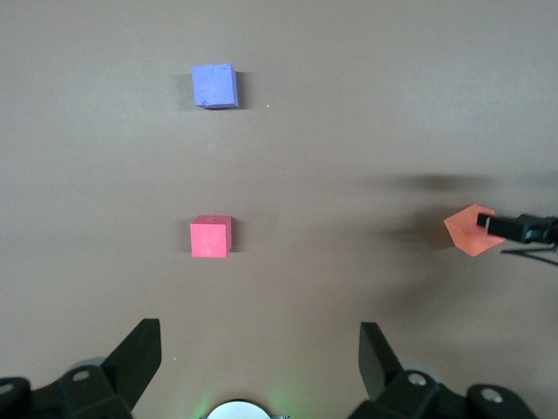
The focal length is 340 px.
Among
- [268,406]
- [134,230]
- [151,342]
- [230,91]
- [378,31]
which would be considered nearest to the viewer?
[151,342]

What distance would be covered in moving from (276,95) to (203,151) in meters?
0.160

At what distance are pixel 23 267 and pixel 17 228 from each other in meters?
0.078

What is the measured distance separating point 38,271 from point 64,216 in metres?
0.128

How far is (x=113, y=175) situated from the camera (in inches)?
23.85

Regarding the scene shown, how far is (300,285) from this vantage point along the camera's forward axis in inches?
25.67

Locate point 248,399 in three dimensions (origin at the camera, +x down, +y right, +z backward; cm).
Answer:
(39.2, -6.9, -70.8)

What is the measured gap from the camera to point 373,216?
2.040 feet

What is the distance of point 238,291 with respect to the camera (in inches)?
25.78

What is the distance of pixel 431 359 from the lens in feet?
2.255

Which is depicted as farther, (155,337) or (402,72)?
(402,72)

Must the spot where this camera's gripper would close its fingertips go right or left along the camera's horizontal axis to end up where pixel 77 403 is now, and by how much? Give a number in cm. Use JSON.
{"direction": "left", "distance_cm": 4.5}

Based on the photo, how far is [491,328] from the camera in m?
0.672

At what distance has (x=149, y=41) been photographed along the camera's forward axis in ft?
1.828

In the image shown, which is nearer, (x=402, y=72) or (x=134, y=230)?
(x=402, y=72)

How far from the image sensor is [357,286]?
2.140 feet

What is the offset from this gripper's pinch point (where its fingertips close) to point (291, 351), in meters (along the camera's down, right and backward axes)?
(0.217, 0.030, -0.519)

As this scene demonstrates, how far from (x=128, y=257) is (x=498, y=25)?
0.763 m

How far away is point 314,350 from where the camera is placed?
26.86 inches

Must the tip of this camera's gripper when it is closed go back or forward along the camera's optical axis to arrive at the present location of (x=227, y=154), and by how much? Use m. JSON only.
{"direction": "forward", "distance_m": 0.433}

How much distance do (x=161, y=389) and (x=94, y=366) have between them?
0.699m

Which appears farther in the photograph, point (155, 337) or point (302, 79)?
point (302, 79)

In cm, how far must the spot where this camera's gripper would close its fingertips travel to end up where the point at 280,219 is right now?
46.2

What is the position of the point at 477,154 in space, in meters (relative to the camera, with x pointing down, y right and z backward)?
(-0.105, 0.348, -0.597)

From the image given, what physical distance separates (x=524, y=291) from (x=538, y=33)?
462 mm

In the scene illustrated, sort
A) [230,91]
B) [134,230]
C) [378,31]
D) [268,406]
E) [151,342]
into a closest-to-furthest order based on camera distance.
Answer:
1. [151,342]
2. [230,91]
3. [378,31]
4. [134,230]
5. [268,406]

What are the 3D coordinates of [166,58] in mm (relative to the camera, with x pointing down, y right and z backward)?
(-259, -194, -563)
